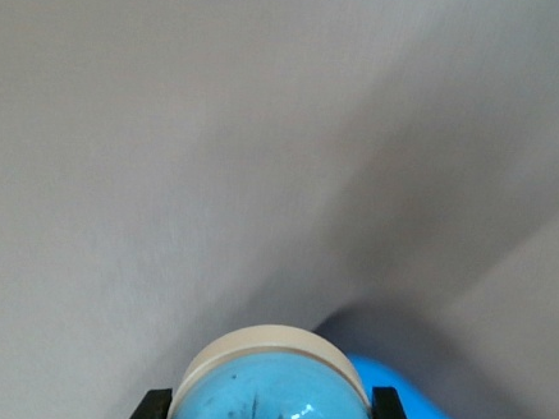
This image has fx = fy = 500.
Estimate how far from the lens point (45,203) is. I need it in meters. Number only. 0.247
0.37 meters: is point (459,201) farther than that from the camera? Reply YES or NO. NO
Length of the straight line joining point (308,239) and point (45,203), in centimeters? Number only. 13.1
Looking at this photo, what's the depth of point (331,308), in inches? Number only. 9.0
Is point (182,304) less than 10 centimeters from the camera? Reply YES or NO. NO
